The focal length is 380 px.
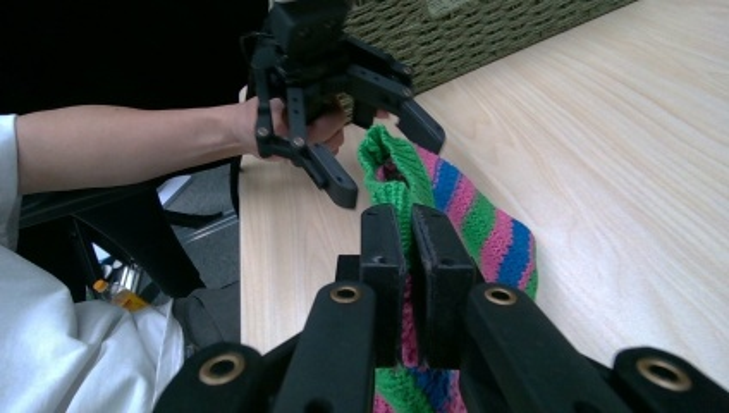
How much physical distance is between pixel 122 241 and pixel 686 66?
65.0cm

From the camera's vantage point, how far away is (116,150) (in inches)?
14.48

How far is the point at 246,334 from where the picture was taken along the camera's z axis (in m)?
0.281

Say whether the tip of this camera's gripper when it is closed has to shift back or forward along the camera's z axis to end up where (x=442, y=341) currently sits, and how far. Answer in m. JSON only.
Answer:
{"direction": "back", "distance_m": 0.034}

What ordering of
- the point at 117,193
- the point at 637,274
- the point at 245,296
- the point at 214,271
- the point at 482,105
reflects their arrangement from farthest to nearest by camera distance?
the point at 214,271
the point at 117,193
the point at 482,105
the point at 245,296
the point at 637,274

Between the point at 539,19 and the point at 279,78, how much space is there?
0.971 feet

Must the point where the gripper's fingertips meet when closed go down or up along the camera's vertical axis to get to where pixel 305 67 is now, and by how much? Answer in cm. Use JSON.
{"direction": "up", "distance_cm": 10.0}

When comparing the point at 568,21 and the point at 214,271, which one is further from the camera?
the point at 214,271

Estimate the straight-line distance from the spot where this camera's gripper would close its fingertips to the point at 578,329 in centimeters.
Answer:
15.9

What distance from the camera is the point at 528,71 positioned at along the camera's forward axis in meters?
0.378

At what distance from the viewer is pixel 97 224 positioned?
481 mm

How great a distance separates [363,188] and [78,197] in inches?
13.31

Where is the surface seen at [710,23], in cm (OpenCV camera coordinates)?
(31.1, -16.4, 33.5)

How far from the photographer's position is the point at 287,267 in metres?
0.312

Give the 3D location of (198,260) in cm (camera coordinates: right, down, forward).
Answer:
(-60.8, 20.0, 137.2)

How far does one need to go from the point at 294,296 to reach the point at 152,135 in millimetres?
221

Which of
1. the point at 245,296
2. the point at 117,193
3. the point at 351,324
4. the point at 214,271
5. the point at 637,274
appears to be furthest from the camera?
the point at 214,271

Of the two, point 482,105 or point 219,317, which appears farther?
point 219,317

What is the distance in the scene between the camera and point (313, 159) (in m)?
0.223

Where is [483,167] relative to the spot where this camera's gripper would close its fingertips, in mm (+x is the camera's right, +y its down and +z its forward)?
(91, -39, 200)

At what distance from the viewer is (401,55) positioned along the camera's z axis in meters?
0.382

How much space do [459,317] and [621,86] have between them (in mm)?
340

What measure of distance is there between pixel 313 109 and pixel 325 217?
9.9 cm

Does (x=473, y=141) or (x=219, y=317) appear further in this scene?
(x=219, y=317)

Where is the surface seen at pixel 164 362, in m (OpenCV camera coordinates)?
(-0.198, 0.154, 0.368)

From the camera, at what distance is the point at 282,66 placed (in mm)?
247

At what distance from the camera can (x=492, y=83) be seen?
386 mm
